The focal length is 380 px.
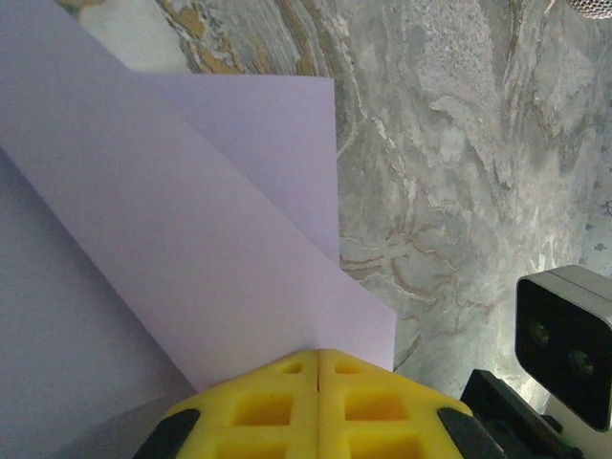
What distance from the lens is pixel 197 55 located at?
73 mm

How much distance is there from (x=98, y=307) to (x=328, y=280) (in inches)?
2.00

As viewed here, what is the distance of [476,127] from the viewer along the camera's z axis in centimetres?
17.7

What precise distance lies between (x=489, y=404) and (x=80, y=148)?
0.182m

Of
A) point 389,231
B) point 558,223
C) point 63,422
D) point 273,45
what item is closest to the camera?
point 63,422

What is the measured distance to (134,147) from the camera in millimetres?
63

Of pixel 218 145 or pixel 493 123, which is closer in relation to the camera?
pixel 218 145

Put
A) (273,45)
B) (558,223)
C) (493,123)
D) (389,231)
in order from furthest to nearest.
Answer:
1. (558,223)
2. (493,123)
3. (389,231)
4. (273,45)

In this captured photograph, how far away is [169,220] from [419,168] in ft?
0.339

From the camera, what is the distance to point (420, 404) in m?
0.064

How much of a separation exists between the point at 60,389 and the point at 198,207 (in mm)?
39

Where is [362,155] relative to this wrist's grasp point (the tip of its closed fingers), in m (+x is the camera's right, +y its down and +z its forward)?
(0.015, -0.058, 0.024)

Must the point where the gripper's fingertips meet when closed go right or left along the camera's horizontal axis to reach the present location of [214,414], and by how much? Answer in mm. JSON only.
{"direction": "left", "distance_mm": 17}

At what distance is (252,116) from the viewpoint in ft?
0.272

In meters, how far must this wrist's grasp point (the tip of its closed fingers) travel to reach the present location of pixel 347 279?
0.024

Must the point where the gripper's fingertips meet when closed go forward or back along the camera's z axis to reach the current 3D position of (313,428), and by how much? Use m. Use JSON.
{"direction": "back", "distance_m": 0.035}

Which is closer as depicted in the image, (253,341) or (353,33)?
(253,341)

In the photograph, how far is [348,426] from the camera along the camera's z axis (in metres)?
0.059

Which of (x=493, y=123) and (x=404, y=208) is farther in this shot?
(x=493, y=123)

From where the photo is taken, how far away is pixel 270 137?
86mm

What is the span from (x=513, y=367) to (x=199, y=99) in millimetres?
347

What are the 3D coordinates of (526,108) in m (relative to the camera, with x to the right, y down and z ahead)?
(0.133, -0.075, 0.229)

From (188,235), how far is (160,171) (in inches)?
0.50

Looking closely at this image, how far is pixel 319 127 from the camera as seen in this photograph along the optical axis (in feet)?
0.322

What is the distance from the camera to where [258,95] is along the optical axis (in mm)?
83

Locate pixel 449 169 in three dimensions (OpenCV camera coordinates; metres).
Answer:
(0.061, -0.026, 0.164)

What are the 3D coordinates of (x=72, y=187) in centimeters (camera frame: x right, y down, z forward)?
(-3.8, -0.7, 5.9)
